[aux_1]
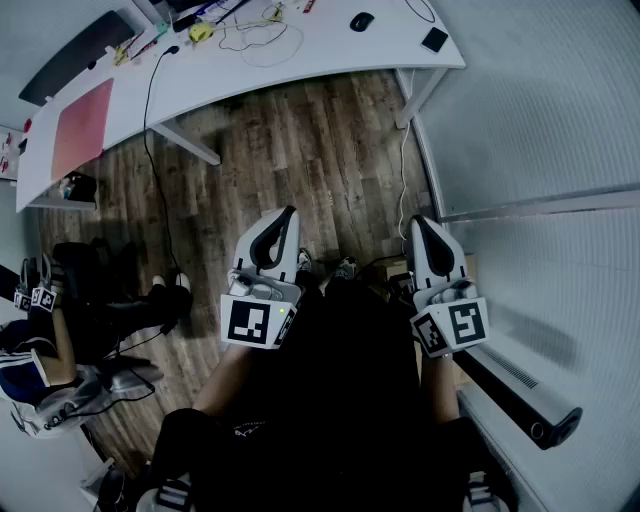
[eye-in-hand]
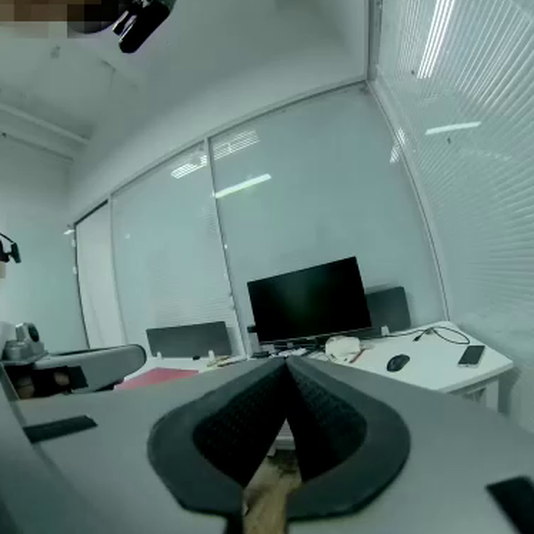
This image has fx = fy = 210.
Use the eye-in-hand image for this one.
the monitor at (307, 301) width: 34.8 centimeters
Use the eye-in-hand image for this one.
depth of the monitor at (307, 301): 108.6 centimeters
